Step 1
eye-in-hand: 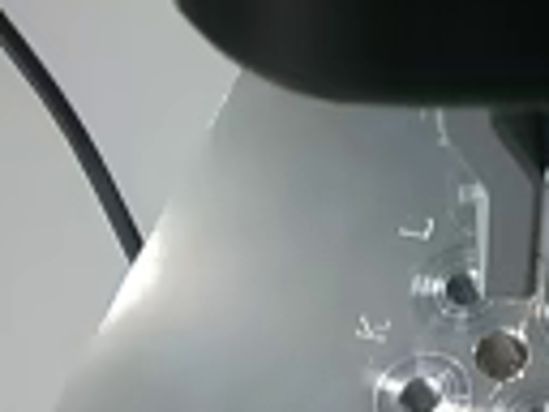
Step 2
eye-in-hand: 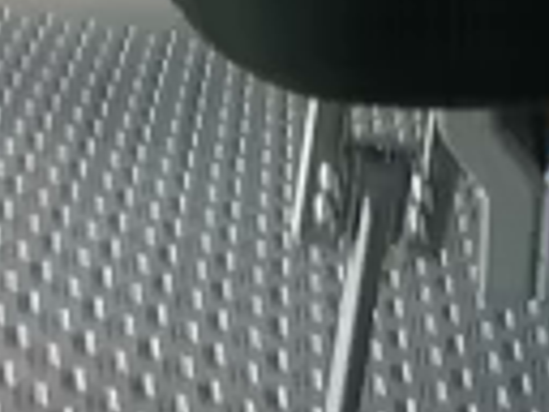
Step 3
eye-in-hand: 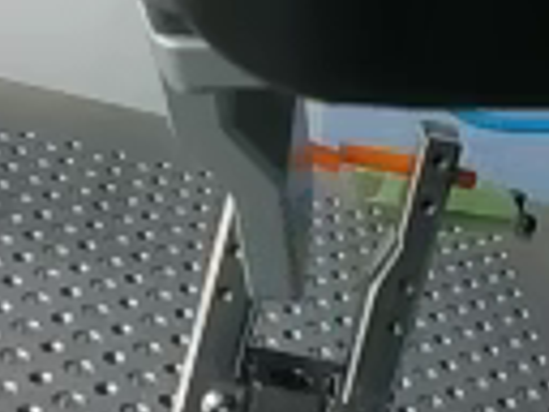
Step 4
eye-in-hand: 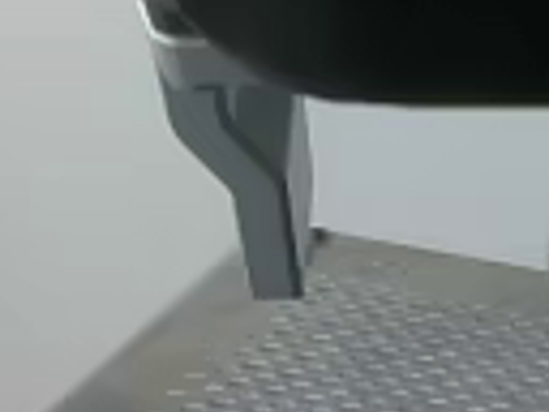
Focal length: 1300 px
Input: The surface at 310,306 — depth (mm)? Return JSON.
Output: {"result_mm": 751}
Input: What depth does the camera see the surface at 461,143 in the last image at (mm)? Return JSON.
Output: {"result_mm": 1292}
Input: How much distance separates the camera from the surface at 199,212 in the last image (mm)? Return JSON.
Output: {"result_mm": 1472}
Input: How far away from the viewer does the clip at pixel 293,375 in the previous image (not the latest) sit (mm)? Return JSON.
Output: {"result_mm": 203}
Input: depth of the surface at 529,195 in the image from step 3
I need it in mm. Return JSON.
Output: {"result_mm": 719}
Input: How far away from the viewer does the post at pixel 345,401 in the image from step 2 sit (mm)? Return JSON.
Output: {"result_mm": 290}
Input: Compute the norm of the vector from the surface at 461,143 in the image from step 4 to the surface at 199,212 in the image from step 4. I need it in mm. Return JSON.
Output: {"result_mm": 330}
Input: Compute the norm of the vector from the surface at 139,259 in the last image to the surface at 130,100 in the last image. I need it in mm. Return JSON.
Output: {"result_mm": 195}
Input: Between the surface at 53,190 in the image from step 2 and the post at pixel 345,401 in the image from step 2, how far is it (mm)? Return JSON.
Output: {"result_mm": 239}
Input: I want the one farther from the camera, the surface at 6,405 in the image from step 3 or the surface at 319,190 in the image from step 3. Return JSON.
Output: {"result": "surface at 319,190 in the image from step 3"}
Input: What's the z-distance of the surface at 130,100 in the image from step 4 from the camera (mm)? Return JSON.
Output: {"result_mm": 1445}
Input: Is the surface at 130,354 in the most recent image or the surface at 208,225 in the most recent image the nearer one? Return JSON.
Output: {"result": "surface at 130,354 in the most recent image"}
